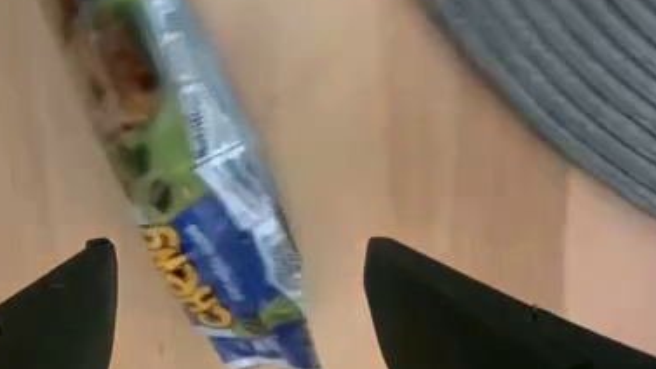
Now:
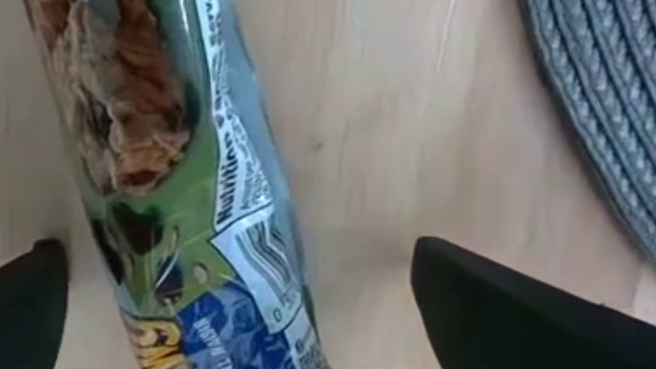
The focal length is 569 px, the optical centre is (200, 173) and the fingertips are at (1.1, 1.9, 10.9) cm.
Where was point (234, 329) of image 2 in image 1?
[217, 232]
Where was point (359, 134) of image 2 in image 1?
[304, 89]
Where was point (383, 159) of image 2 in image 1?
[327, 105]
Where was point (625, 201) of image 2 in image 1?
[535, 112]
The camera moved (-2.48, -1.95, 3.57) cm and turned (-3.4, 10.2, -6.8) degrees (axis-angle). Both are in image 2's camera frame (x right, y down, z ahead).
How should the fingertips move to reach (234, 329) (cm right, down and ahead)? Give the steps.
Match in image 1: (217, 232)
Lens distortion: small
Without the rotation = (217, 232) rotated by (3.4, -10.2, 6.8) degrees = (110, 194)
Parallax in y = 194 - 329 = -135 px
Pixels from centre = 194 - 173 = 21 px
Depth = (focal length * move down - pixels from centre * move ahead) / parallax = (569 * (-1.95) - 21 * 3.57) / (-135) = (-1109.55 - 74.97) / (-135) = -1184.52 / (-135) = 8.8 cm
Right of the camera = (x - centre x) * depth / focal length = (234 - 200) * 8.8 / 569 = 0.5 cm
Down from the camera = (y - centre y) * depth / focal length = (329 - 173) * 8.8 / 569 = 2.4 cm
Offset = (right, down, depth) - fingertips = (0.5, 2.4, 8.8) - (1.1, 1.9, 10.9) = (-0.6, 0.5, -2.1) cm
If I closed now, would that point be between the fingertips? yes
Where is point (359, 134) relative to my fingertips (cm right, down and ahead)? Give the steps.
Match in image 1: (304, 89)
Lens distortion: small
Without the rotation = (304, 89) rotated by (3.4, -10.2, 6.8) degrees = (213, 63)
Parallax in x = 213 - 359 = -146 px
Pixels from centre = 213 - 200 = 13 px
Depth = (focal length * move right - pixels from centre * move ahead) / parallax = (569 * (-2.48) - 13 * 3.57) / (-146) = (-1411.12 - 46.41) / (-146) = -1457.53 / (-146) = 10.0 cm
Right of the camera = (x - centre x) * depth / focal length = (359 - 200) * 10.0 / 569 = 2.8 cm
Down from the camera = (y - centre y) * depth / focal length = (134 - 173) * 10.0 / 569 = -0.7 cm
Offset = (right, down, depth) - fingertips = (2.8, -0.7, 10.0) - (1.1, 1.9, 10.9) = (1.7, -2.6, -0.9) cm
If I closed now, would that point be between the fingertips? no
